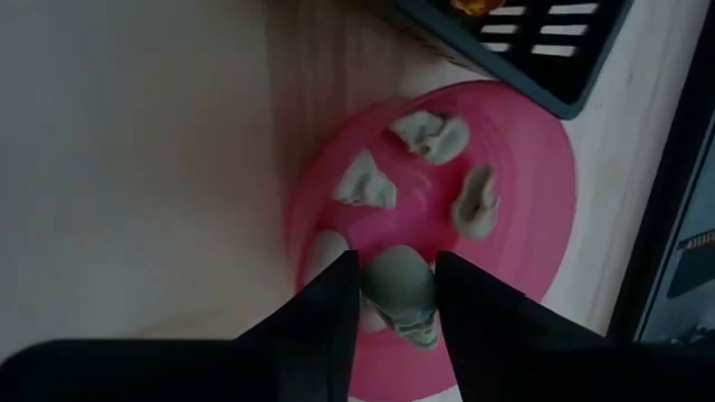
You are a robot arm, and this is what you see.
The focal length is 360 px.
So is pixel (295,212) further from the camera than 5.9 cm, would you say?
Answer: Yes
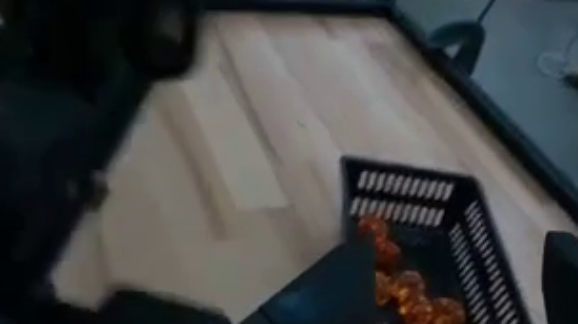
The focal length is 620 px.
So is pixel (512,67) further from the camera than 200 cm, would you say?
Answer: Yes
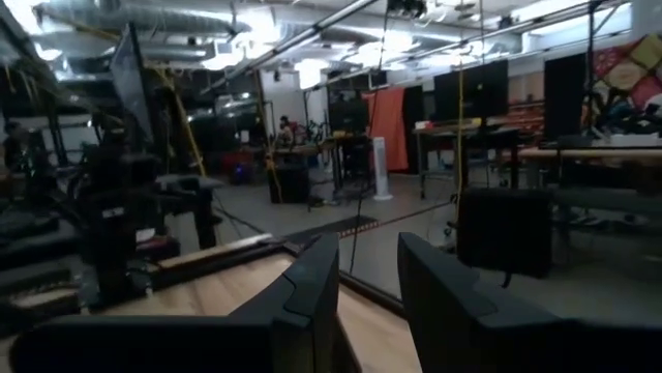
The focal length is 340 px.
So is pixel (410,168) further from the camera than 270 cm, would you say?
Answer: Yes
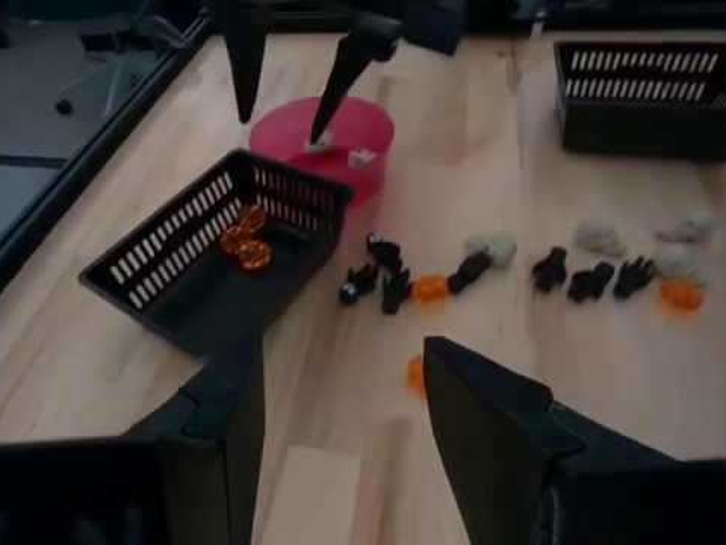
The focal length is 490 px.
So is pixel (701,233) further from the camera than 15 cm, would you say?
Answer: Yes
